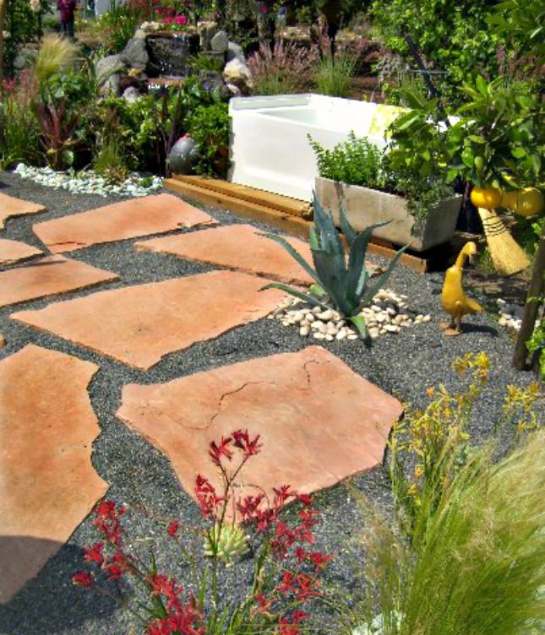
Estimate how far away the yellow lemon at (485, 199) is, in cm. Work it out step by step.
Edge pixels: (470, 198), (502, 198)
Actual span ~ 14.6 cm
Span in pixels = 502 - 470 = 32 px
Focal length ~ 800 px
Distance from the camera = focal length * actual span / span in pixels = 800 * 14.6 / 32 = 365.0 cm
